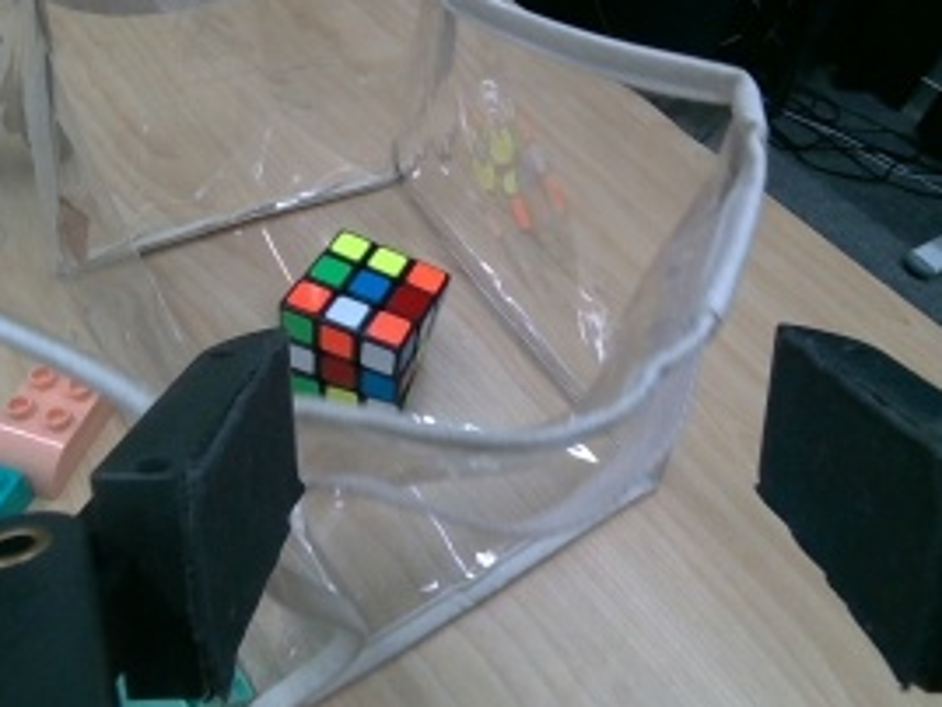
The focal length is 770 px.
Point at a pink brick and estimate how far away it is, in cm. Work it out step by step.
Location: (50, 418)
Opposite edges: (9, 406), (83, 453)
Apparent size = √((83 - 9)² + (453 - 406)²) = 88 px
Real size ≈ 3.3 cm
Depth = focal length × real size / apparent size = 770 × 3.3 / 88 = 28.9 cm
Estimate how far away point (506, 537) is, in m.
0.325
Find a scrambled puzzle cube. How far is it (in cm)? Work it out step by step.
Location: (358, 309)
Opposite edges: (287, 297), (418, 346)
Apparent size = √((418 - 287)² + (346 - 297)²) = 140 px
Real size ≈ 5.8 cm
Depth = focal length × real size / apparent size = 770 × 5.8 / 140 = 31.9 cm
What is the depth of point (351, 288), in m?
0.326
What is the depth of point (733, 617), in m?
0.321
